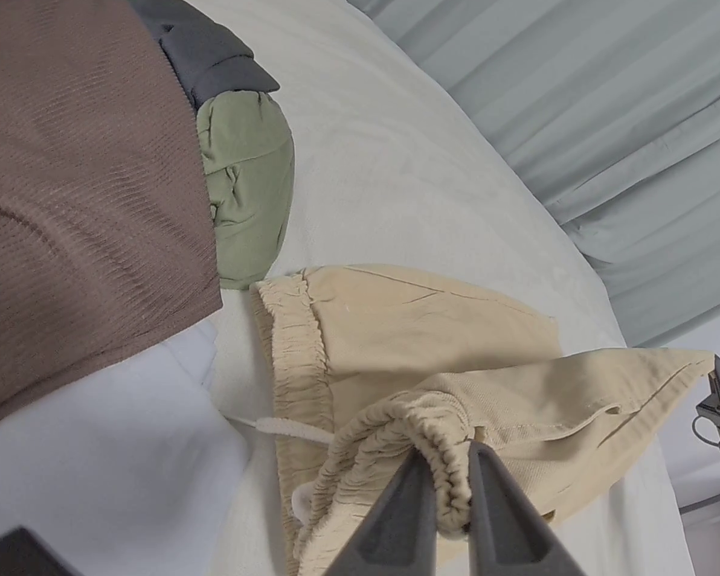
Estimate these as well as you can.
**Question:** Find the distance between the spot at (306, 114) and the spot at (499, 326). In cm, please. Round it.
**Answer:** 30

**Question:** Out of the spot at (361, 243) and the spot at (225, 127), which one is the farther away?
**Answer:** spot at (361, 243)

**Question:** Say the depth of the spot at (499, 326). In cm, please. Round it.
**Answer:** 30

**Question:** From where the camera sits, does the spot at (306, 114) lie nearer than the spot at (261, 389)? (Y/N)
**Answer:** N

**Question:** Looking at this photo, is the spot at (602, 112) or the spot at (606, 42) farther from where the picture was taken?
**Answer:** spot at (602, 112)

